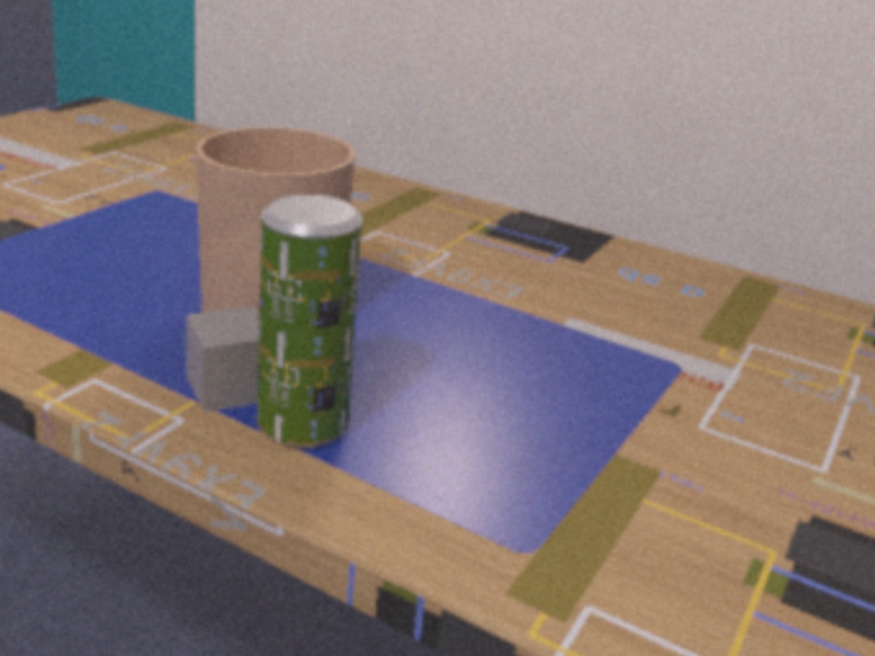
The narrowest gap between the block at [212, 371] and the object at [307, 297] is 6 mm.
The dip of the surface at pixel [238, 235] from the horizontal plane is 88 degrees.
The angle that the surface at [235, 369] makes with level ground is 90 degrees.
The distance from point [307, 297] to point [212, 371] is 96 mm.
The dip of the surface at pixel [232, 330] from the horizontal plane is 1 degree.
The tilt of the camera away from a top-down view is 63 degrees.
